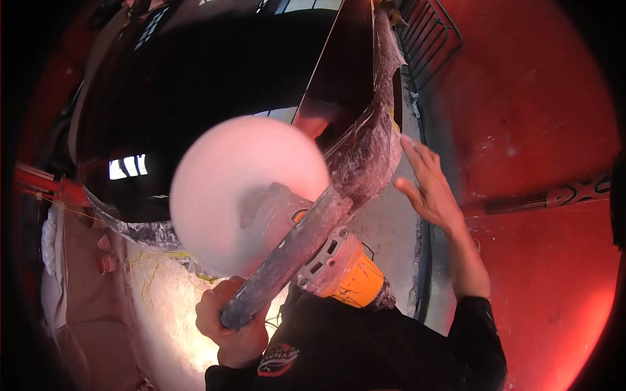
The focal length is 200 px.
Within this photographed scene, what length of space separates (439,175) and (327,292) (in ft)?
0.84

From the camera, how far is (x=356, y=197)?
0.58 m

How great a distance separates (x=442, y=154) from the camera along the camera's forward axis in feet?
5.56

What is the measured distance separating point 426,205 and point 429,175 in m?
0.05

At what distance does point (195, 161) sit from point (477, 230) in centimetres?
157.6

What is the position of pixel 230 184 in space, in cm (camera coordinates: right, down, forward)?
(-12.0, -2.3, 23.2)

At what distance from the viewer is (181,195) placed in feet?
0.69

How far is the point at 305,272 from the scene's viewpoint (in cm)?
19.7

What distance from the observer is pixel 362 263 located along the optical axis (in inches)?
9.78

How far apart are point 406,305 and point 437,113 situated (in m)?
1.87

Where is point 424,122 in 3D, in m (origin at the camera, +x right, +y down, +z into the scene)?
(1.146, -0.938, 2.004)

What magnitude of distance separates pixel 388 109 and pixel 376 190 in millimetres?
258

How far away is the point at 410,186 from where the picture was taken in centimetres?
30.1

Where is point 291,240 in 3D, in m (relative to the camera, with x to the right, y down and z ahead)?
(-0.023, 0.024, 0.127)

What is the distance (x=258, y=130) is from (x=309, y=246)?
181 millimetres

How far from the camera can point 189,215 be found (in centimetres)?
21.8

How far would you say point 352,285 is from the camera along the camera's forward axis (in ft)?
0.78

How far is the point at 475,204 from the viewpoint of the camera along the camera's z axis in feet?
3.77
